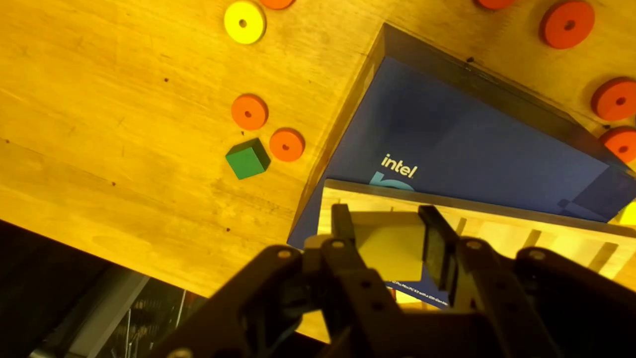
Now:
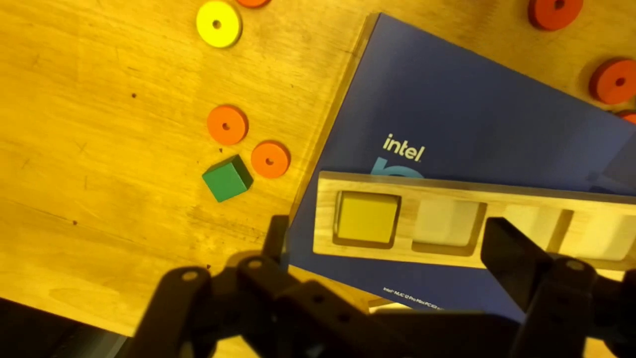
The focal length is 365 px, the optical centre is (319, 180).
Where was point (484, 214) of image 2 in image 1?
[463, 227]
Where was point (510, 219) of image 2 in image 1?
[484, 234]
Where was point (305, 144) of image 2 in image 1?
[319, 134]
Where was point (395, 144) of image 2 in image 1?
[392, 162]
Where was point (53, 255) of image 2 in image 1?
[95, 209]
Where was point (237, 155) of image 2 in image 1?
[257, 138]
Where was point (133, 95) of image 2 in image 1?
[165, 79]
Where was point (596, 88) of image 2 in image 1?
[596, 105]
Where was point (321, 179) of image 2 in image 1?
[325, 187]
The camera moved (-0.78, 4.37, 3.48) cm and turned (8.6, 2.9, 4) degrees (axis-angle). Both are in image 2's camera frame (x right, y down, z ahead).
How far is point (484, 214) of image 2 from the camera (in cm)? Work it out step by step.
In image 1: (463, 227)
Lens distortion: small
Without the rotation = (463, 227) rotated by (-8.6, -2.9, -4) degrees = (451, 273)
Disparity in y = 273 - 214 = 59 px
Pixels from centre = 273 - 180 = 93 px
Depth = (focal length · move down - pixels from centre · move ahead) / disparity = (365 · 4.37 - 93 · 3.48) / 59 = (1595.05 - 323.64) / 59 = 1271.41 / 59 = 21.5 cm
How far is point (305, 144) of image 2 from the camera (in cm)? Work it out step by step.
In image 1: (319, 134)
Lens distortion: small
Without the rotation = (319, 134) rotated by (-8.6, -2.9, -4) degrees = (299, 190)
Disparity in y = 190 - 144 = 46 px
Pixels from centre = 190 - 180 = 10 px
Depth = (focal length · move down - pixels from centre · move ahead) / disparity = (365 · 4.37 - 10 · 3.48) / 46 = (1595.05 - 34.8) / 46 = 1560.25 / 46 = 33.9 cm
